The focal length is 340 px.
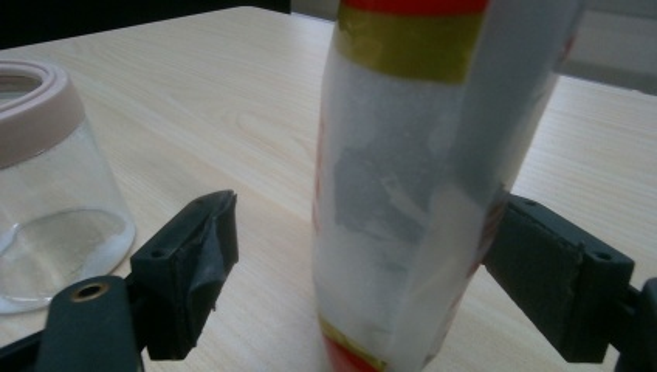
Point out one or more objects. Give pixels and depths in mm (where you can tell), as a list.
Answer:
- pouch (419, 155)
- jar (48, 172): 131 mm

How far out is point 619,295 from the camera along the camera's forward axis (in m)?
0.064

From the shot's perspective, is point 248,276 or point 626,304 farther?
point 248,276

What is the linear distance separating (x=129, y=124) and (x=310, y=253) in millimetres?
225

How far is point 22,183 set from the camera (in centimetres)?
12.5

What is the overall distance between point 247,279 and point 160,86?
288 millimetres

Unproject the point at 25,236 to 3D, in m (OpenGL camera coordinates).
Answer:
(-0.123, -0.021, -0.136)

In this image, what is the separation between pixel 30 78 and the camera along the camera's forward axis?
0.148 metres

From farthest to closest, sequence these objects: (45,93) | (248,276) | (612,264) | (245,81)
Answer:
(245,81), (248,276), (45,93), (612,264)

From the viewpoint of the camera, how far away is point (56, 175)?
0.135m

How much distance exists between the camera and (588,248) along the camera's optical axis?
0.066m

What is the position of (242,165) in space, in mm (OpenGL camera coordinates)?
(-64, 16, -255)

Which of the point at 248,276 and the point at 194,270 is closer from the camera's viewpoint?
the point at 194,270

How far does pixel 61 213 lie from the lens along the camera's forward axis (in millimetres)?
142

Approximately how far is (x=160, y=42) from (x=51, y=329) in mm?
529

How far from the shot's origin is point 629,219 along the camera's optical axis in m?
0.213

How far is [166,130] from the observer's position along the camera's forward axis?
0.294 meters

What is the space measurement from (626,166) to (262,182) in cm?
27.6
